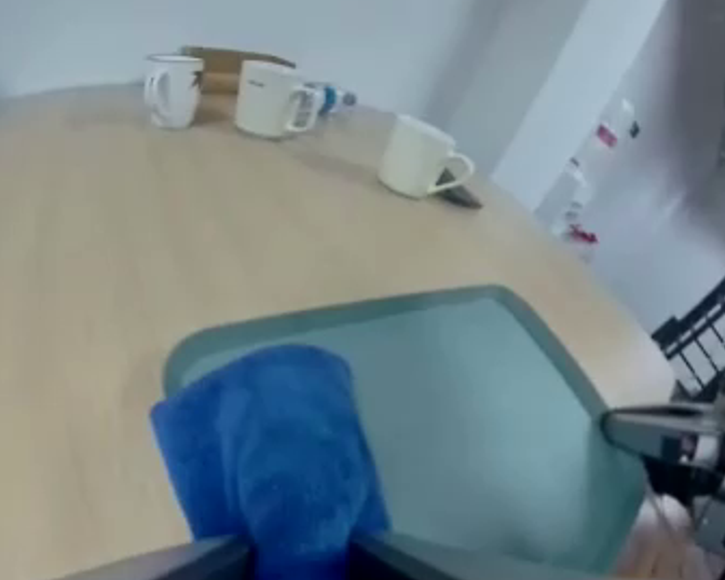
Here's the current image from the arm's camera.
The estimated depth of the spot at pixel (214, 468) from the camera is 96 mm.
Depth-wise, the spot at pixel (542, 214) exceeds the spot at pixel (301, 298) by 1313 mm.
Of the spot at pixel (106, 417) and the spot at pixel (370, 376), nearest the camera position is the spot at pixel (106, 417).
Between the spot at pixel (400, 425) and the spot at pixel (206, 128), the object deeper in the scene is the spot at pixel (206, 128).
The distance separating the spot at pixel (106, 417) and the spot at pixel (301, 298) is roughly 144 mm.
